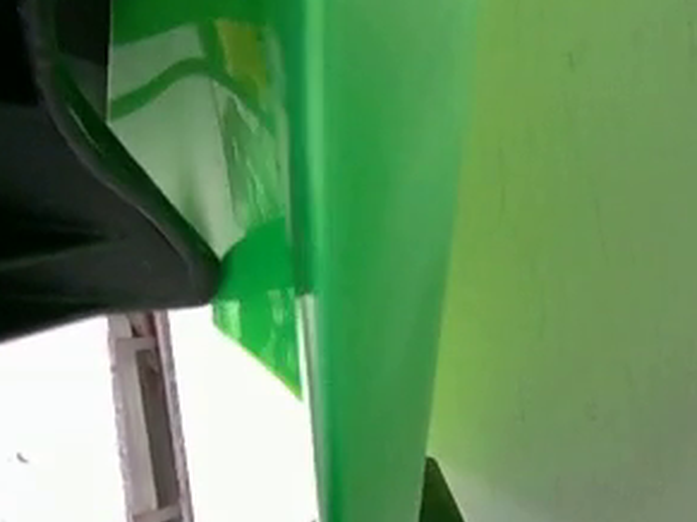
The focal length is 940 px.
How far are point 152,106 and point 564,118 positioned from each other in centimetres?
12.2

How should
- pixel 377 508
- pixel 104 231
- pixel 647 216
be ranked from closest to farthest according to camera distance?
pixel 377 508
pixel 647 216
pixel 104 231

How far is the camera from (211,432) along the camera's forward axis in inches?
9.59

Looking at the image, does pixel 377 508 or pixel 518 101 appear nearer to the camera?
pixel 377 508

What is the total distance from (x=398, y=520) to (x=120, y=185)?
0.400ft

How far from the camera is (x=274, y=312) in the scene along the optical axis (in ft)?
0.702

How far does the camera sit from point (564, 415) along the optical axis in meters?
0.162

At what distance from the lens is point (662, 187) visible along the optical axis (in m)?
0.146

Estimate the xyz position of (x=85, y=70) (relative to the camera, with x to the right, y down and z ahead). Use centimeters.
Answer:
(-7.0, -5.0, 26.7)

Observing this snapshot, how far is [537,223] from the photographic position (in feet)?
0.538

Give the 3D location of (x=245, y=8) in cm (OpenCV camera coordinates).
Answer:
(-2.2, -5.4, 21.3)

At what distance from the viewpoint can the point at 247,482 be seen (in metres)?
0.234

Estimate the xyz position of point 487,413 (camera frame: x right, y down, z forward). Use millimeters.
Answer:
(26, 29, 175)

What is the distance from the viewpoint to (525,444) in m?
0.168

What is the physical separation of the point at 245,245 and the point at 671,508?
0.114m

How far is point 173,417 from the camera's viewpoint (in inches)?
10.25

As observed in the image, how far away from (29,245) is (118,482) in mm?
105

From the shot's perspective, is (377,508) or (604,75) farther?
(604,75)

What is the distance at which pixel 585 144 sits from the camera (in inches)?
6.15

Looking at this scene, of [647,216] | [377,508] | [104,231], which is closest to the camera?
[377,508]

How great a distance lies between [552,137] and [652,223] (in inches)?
0.96
